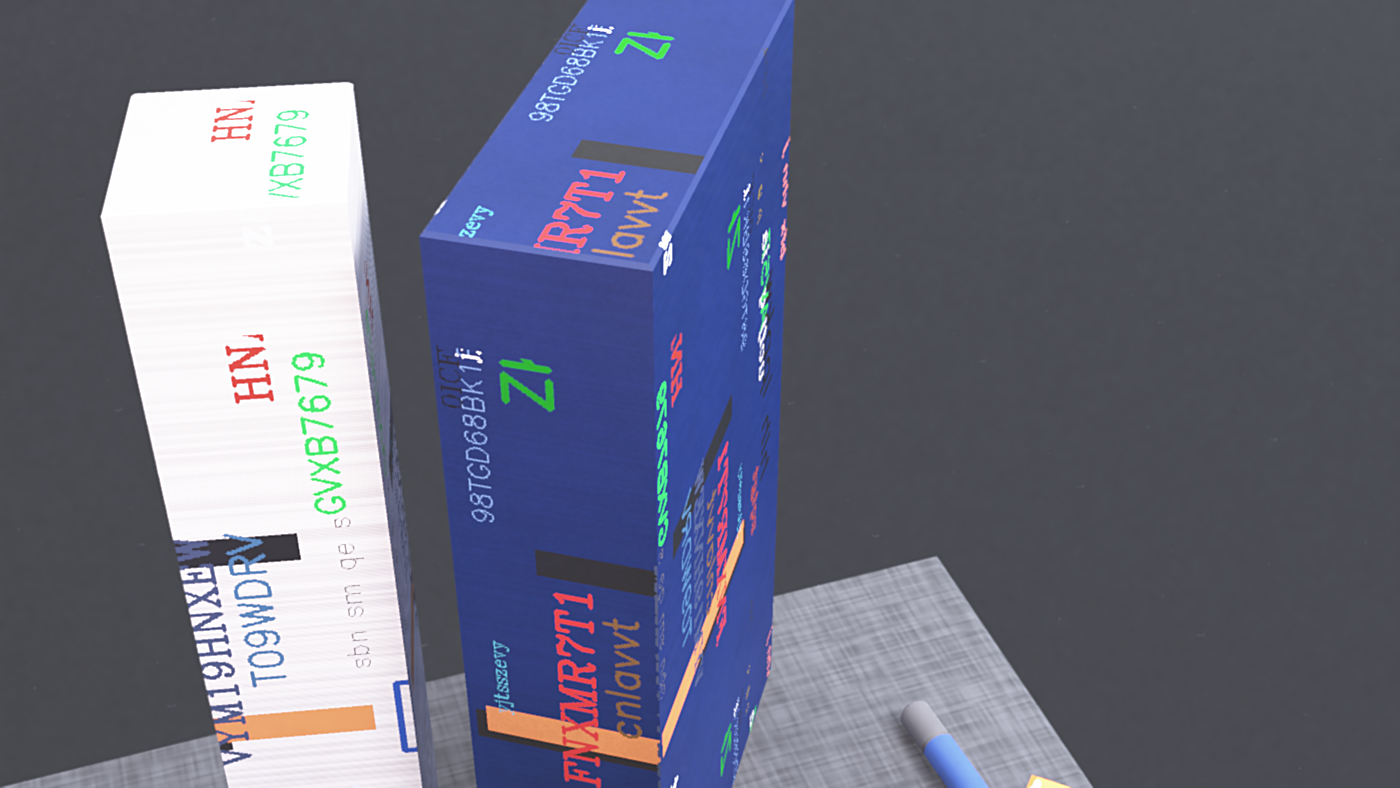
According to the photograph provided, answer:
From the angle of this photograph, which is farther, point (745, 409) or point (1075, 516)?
point (1075, 516)

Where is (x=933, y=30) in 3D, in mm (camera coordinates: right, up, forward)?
(347, 540, 2802)

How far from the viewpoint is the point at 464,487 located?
33.3 cm

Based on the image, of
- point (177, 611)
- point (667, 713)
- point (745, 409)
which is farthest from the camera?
point (177, 611)

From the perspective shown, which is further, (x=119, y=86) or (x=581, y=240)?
(x=119, y=86)

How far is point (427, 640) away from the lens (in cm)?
178.4

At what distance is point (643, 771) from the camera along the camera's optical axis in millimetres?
366

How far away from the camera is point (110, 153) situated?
2509 millimetres

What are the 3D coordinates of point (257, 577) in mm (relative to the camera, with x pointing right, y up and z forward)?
(-83, -34, 354)

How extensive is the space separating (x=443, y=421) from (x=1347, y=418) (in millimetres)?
1889

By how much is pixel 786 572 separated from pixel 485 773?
1490 mm

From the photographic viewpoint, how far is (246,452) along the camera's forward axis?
0.336 metres

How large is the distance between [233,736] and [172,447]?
0.075 m

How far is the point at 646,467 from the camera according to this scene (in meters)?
0.319

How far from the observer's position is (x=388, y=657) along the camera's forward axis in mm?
371

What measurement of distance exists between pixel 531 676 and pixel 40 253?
6.949 ft

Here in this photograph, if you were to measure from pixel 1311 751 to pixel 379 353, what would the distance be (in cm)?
148.4

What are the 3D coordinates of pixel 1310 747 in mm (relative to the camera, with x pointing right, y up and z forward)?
(544, -315, 1679)

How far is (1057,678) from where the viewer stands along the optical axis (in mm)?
1746

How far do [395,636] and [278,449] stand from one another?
5.1 cm

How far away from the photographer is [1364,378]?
211.7cm

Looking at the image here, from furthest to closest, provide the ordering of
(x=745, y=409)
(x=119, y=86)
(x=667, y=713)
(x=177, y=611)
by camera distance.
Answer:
(x=119, y=86) → (x=177, y=611) → (x=745, y=409) → (x=667, y=713)

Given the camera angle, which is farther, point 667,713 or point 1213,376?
point 1213,376
